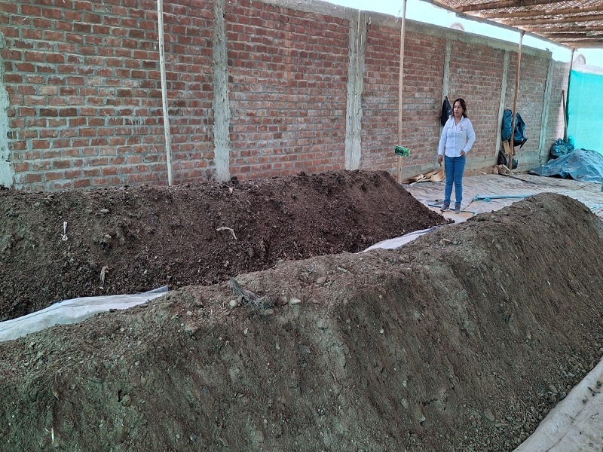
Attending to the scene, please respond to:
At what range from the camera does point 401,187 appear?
6.06m

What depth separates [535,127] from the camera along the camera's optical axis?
469 inches

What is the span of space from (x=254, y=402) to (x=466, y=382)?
1.18 meters

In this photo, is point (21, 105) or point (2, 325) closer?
point (2, 325)

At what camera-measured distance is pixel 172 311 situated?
6.77 ft

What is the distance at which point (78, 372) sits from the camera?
5.47ft

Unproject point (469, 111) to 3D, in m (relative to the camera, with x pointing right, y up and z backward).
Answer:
(3.55, 2.43, -9.41)

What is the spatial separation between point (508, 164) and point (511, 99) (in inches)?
60.3

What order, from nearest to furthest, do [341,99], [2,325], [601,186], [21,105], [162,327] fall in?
1. [162,327]
2. [2,325]
3. [21,105]
4. [341,99]
5. [601,186]

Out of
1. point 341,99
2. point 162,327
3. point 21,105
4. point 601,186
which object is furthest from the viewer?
point 601,186

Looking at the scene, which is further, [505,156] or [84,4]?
[505,156]

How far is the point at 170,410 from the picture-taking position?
1.69 meters

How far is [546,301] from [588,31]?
9.20 meters

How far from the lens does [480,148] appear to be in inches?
394

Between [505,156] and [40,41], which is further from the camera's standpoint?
[505,156]

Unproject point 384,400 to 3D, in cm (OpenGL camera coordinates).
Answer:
(39, -81, -205)

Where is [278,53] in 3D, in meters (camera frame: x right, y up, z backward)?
(-0.29, 2.19, -5.66)

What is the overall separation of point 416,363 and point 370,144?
539 centimetres

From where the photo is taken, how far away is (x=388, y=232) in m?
5.04

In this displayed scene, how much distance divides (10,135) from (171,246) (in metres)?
1.73

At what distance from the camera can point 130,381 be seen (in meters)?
1.70

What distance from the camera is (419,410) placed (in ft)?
6.88

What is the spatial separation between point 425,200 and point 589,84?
30.2ft
